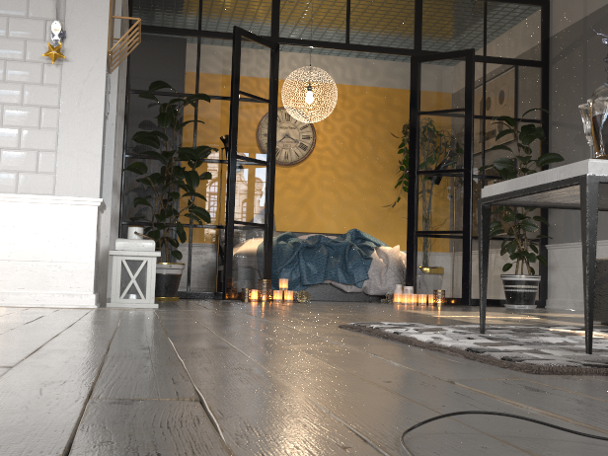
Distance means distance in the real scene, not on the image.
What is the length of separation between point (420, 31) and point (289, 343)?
20.3ft

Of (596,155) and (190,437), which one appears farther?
(596,155)

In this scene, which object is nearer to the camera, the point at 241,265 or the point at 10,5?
the point at 10,5

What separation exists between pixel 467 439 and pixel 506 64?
25.4 feet

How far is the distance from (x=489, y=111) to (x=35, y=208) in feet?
15.9

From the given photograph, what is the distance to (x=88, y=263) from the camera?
15.7 ft

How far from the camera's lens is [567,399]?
1.38 metres

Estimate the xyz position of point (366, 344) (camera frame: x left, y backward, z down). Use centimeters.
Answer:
(-18, -244, 33)

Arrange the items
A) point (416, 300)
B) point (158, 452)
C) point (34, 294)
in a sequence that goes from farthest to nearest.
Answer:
point (416, 300)
point (34, 294)
point (158, 452)

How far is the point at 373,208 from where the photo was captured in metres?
10.7

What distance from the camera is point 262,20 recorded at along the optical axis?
788 centimetres

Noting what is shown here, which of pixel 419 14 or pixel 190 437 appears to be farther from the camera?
pixel 419 14

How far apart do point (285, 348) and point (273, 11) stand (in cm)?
607

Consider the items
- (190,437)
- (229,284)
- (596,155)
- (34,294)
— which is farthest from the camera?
(229,284)

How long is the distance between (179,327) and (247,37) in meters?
4.72

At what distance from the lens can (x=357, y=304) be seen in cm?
740

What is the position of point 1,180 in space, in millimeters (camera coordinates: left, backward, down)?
(1602, -4692, -255)

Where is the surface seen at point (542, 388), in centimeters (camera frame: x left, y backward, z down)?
(-42, -152, 28)

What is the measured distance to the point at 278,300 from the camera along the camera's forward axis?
24.2 feet

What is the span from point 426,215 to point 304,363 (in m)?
6.17

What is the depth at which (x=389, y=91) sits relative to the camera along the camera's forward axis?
35.6 feet

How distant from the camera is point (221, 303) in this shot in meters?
6.54

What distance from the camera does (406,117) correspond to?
1088 cm
